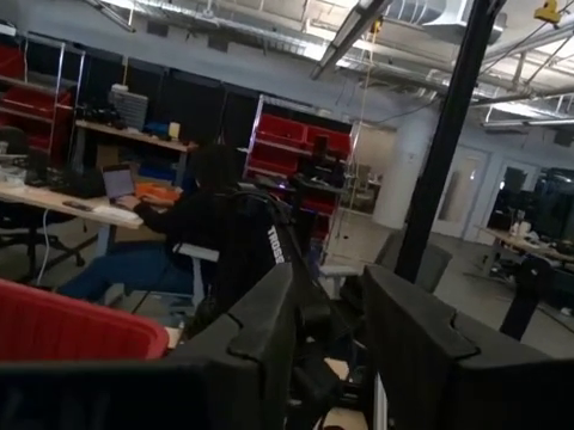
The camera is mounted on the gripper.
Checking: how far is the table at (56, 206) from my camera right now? ~1.9m.
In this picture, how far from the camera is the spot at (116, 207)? ~2.1m.
